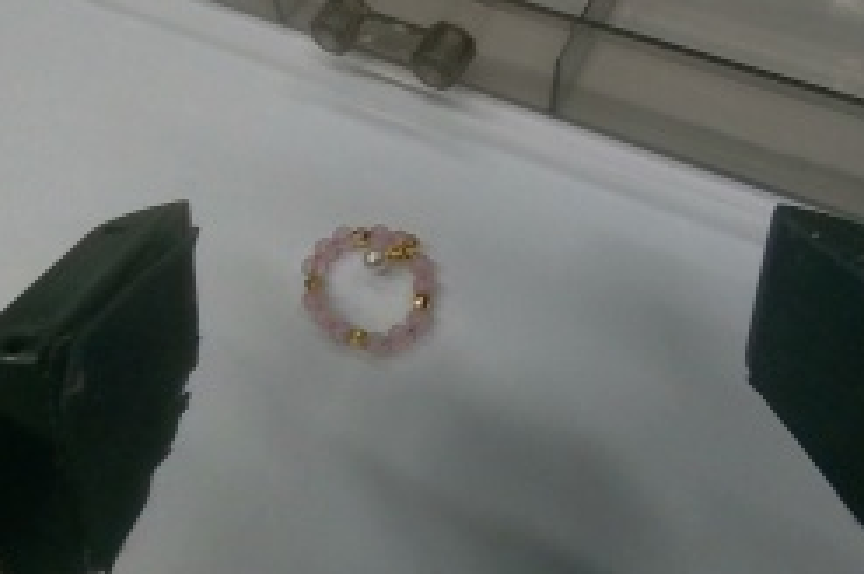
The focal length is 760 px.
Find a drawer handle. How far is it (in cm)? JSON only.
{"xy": [432, 50], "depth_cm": 15.8}
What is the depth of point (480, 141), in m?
0.17
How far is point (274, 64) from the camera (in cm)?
18.4
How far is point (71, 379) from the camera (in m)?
0.06
